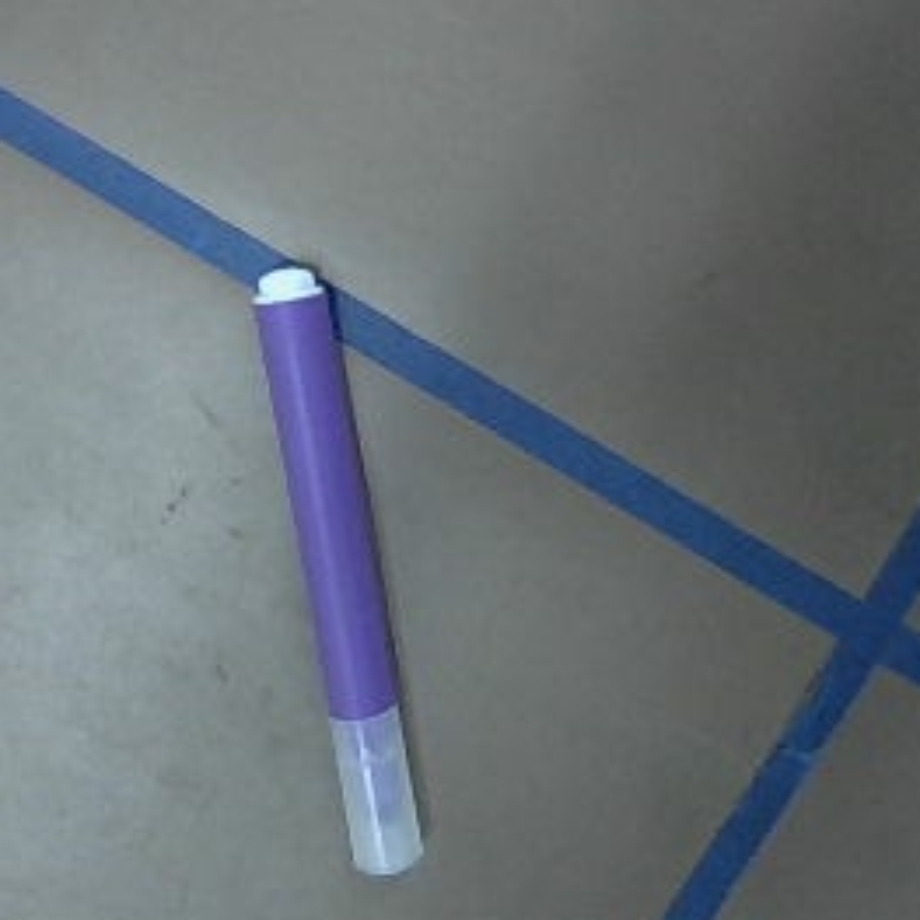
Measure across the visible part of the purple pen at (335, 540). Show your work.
True size ~ 13.6 cm
Edge pixels: (287, 267), (395, 873)
Apparent size = sqrt((395 - 287)**2 + (873 - 267)**2) = 616 px
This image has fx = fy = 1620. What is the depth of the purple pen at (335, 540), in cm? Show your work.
Distance = focal length * true size / apparent size = 1620 * 13.6 / 616 = 35.8 cm
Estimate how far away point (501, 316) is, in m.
0.355
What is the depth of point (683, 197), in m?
0.352
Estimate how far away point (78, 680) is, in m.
0.363
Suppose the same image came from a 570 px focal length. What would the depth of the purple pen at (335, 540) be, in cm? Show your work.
Distance = focal length * true size / apparent size = 570 * 13.6 / 616 = 12.6 cm
